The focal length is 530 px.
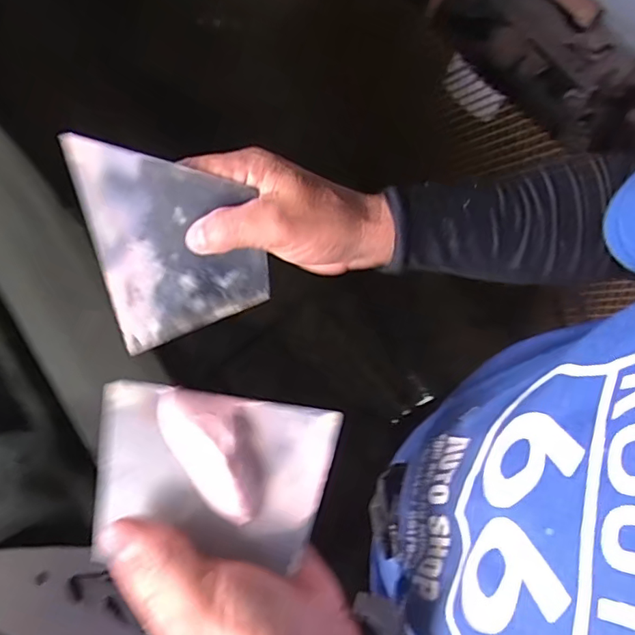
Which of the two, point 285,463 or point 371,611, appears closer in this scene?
point 285,463

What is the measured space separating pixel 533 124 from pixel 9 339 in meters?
1.514

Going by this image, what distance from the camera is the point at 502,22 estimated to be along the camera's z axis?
187.6 centimetres

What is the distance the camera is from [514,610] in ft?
0.758

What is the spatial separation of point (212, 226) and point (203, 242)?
0.012 metres

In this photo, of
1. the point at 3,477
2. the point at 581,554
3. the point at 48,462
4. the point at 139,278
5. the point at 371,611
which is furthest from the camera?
the point at 48,462

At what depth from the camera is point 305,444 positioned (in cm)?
28.8

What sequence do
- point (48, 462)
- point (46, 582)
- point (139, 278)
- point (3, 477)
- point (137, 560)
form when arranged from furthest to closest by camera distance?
point (48, 462) → point (3, 477) → point (46, 582) → point (139, 278) → point (137, 560)

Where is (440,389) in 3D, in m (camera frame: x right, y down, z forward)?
(0.477, 0.279, 2.038)

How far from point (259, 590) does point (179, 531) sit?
5.0 centimetres

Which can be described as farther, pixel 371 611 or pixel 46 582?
pixel 371 611

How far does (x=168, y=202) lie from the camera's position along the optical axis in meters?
0.306

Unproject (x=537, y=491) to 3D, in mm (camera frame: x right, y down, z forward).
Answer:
(103, 82, 246)

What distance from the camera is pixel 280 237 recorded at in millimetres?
298

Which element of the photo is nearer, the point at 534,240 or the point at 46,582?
the point at 534,240

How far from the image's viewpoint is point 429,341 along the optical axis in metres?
2.032

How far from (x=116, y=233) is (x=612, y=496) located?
0.285 meters

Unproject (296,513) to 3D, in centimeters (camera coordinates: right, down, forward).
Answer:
(-1.1, 10.5, 28.2)

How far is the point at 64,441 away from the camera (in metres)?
0.619

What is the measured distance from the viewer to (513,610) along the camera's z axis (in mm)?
232

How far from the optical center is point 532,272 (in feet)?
1.228

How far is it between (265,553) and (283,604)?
0.099ft

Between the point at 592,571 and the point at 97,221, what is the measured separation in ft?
0.981
